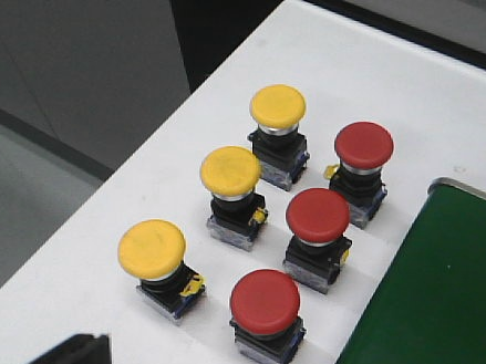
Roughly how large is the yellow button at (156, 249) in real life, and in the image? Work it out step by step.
True span ≈ 3.7 cm
Opposite edges: (119, 249), (184, 249)
Apparent span = 184 − 119 = 65 px
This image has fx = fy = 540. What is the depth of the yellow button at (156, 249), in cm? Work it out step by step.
Distance = focal length × true span / apparent span = 540 × 3.7 / 65 = 30.7 cm
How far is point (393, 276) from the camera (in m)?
0.308
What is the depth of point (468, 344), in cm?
28.5
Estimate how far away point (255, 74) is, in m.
0.485
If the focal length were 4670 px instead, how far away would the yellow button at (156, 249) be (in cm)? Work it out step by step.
Distance = focal length × true span / apparent span = 4670 × 3.7 / 65 = 265.8 cm
